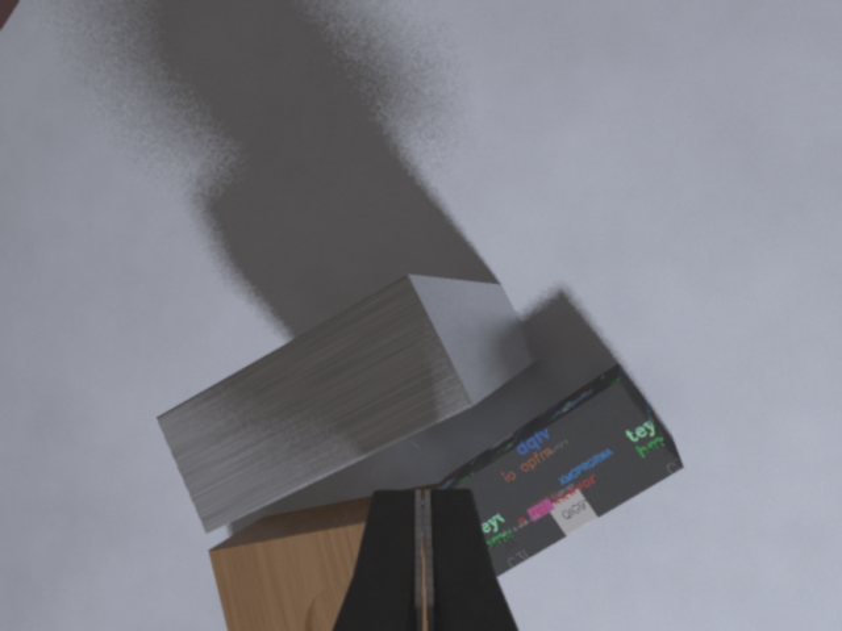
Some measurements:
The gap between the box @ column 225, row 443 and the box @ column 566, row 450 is 1.9 cm.
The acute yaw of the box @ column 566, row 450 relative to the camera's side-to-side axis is 36°.
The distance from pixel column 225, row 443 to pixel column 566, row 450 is 11.0 cm.
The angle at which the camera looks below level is 72°.
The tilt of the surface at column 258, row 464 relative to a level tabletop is 0°.
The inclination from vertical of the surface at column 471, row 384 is 0°.
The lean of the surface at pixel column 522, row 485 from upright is 90°.
